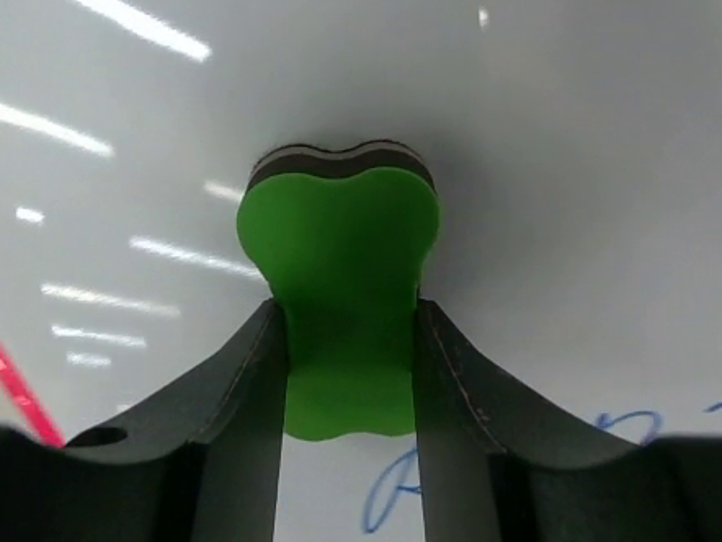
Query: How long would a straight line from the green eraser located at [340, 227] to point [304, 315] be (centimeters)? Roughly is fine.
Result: 2
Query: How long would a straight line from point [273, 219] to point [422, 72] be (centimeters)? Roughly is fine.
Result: 5
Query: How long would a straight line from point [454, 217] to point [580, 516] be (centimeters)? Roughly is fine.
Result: 11
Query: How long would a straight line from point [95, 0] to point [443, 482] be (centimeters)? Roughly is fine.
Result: 11
